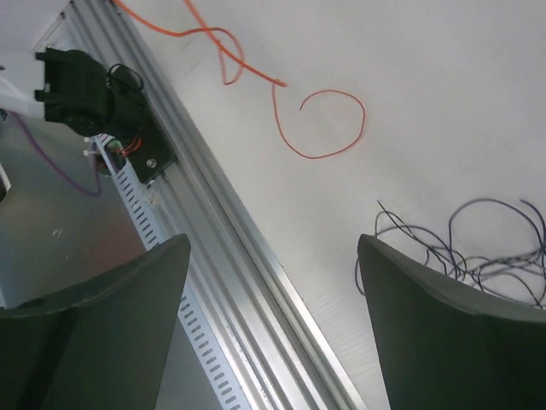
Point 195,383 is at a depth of 17.2in.
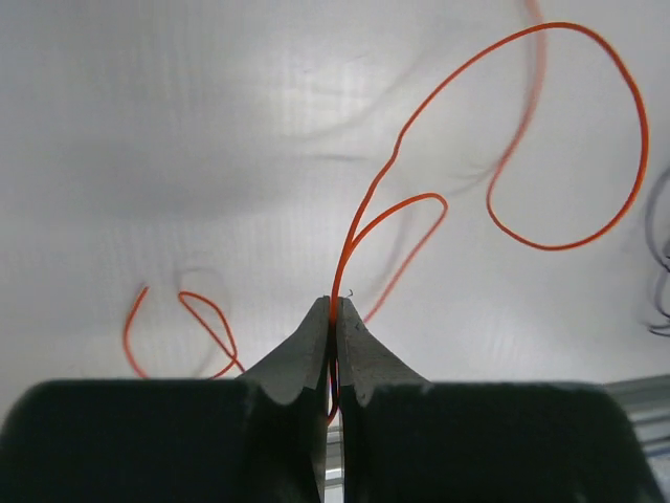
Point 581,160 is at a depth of 9.4in.
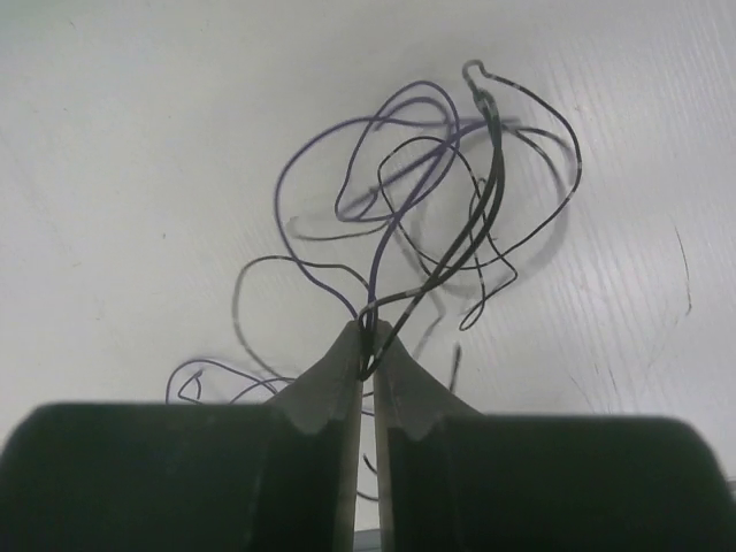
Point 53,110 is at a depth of 11.6in.
